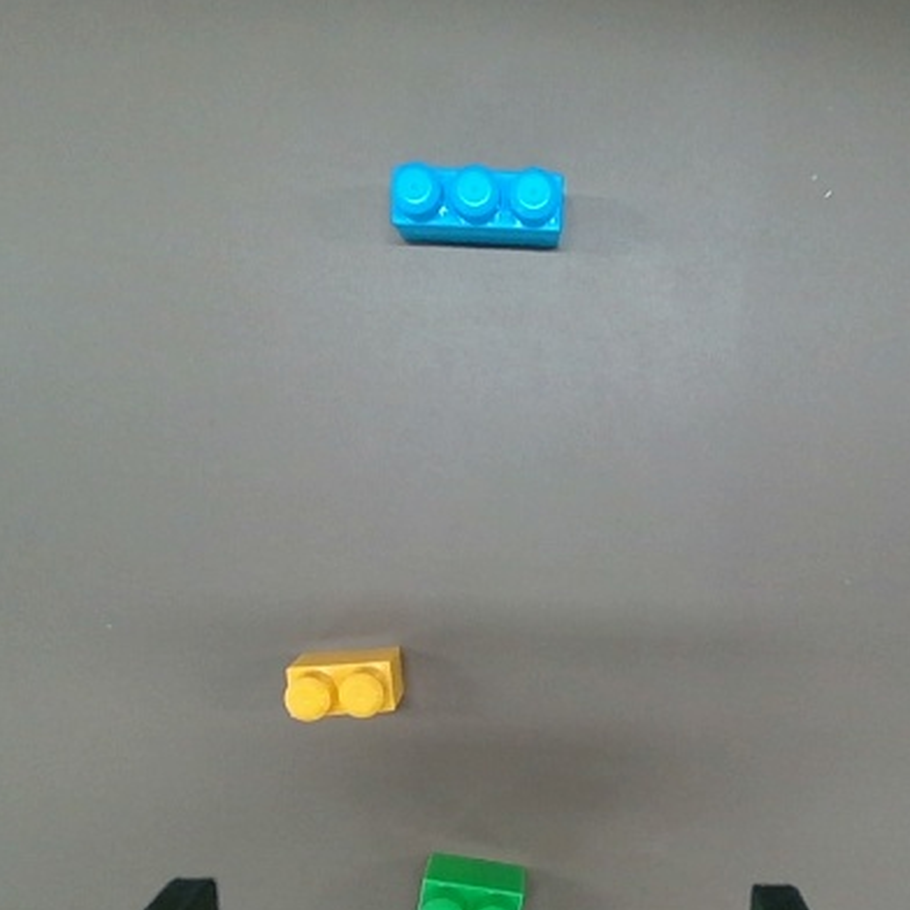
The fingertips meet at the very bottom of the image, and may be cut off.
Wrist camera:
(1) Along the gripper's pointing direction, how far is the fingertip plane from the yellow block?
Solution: 35.8 cm
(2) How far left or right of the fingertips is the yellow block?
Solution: 10.1 cm to the left
